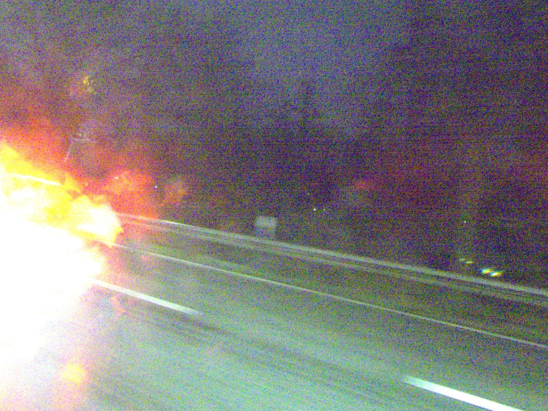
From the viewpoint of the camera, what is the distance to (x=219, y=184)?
1504 centimetres

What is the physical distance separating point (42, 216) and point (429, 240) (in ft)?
32.2

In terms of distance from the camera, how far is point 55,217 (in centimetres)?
444

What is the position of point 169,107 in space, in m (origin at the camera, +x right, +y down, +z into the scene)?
(-4.08, -3.67, 15.76)

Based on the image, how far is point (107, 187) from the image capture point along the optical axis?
66.6 ft

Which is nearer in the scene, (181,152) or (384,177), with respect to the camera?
(181,152)

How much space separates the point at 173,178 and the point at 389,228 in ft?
27.8

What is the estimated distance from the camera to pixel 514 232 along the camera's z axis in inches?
420

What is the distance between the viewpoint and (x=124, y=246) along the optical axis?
10.9m

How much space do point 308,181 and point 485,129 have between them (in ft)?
115

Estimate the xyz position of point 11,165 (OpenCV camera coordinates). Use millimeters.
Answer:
(-13709, -2023, 20582)

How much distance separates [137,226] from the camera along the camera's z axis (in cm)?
1119

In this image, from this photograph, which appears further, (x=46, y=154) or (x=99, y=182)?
(x=46, y=154)

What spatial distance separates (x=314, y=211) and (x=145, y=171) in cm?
745

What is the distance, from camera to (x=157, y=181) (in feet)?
61.1

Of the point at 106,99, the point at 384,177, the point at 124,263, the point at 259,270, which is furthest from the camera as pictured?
the point at 384,177

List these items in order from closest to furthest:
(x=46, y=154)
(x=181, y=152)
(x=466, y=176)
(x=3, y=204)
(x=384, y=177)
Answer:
(x=3, y=204)
(x=466, y=176)
(x=181, y=152)
(x=46, y=154)
(x=384, y=177)

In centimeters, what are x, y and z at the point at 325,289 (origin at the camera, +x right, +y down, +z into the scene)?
(107, 171, 885)

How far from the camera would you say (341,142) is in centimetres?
2769

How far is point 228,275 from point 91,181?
13.0 metres

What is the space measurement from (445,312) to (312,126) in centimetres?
3739

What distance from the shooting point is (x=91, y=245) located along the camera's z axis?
485cm

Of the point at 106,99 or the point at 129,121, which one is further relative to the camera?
the point at 106,99
